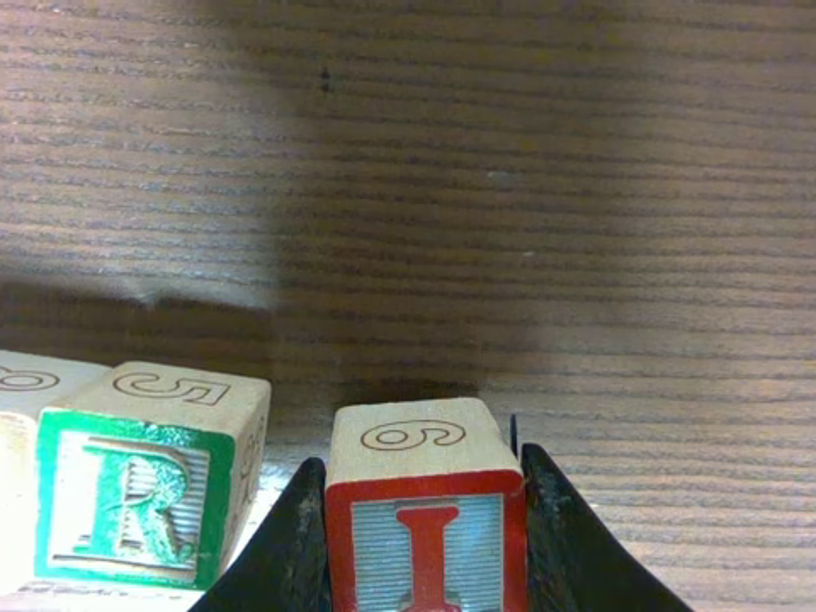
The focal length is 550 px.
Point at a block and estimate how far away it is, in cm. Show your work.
Position in the image: (424, 490)
Edge pixels: (327, 507), (524, 504)
Size in the image = √((524 - 327)² + (507 - 504)²) = 197 px
Actual size ≈ 2.8 cm
Distance = focal length × actual size / size in the image = 550 × 2.8 / 197 = 7.8 cm
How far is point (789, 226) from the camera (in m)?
0.117
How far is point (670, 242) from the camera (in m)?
0.116
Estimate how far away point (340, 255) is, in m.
0.112
